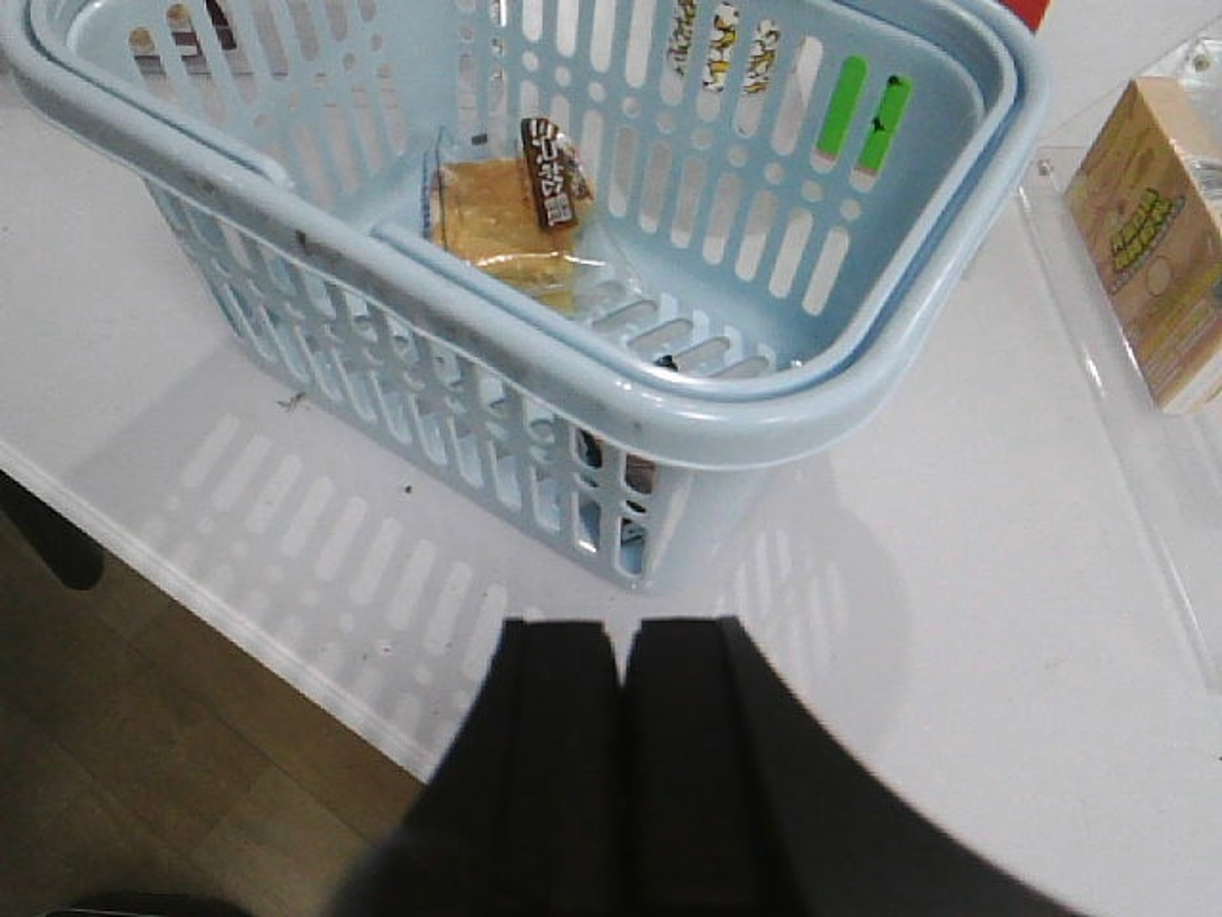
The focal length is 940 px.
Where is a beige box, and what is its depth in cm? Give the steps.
Pixel: (1148, 180)
Edge pixels: (1144, 79), (1144, 377)
Span in the image = 377 − 79 = 298 px
Real span ≈ 15.2 cm
Distance = focal length × real span / span in the image = 940 × 15.2 / 298 = 47.9 cm
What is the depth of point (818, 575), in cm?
41.5
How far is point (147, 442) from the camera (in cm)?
43.3
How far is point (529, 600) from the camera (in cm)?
40.1
